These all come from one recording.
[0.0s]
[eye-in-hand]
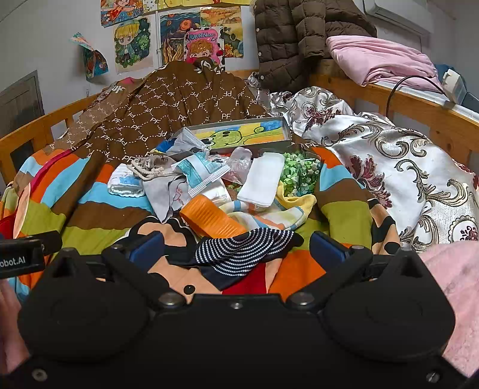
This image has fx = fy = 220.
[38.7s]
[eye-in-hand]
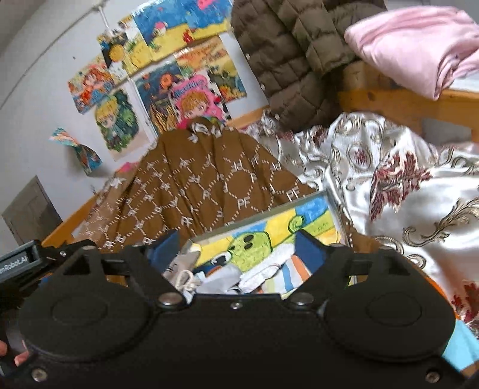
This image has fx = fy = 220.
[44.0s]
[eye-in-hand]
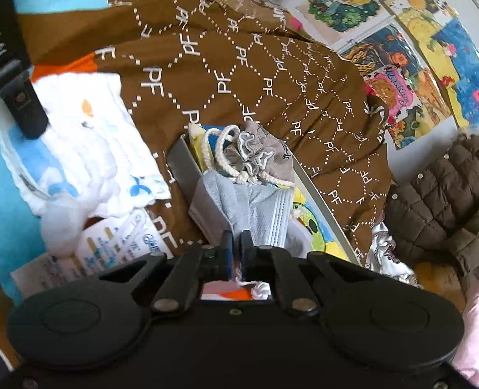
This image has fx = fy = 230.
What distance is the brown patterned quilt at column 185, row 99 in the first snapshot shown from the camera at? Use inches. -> 31.2 inches
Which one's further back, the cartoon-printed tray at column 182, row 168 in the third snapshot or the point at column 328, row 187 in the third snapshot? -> The point at column 328, row 187 in the third snapshot
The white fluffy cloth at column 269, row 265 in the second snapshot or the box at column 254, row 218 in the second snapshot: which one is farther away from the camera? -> The box
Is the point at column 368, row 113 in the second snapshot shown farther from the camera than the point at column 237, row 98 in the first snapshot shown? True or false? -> False
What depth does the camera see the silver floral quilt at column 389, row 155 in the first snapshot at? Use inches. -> 13.3 inches
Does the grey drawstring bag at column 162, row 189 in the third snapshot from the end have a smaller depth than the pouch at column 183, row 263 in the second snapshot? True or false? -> True
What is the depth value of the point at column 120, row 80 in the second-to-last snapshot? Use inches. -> 39.4 inches
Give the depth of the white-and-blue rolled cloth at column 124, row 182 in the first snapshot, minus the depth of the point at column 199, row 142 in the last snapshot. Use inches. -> 6.6 inches
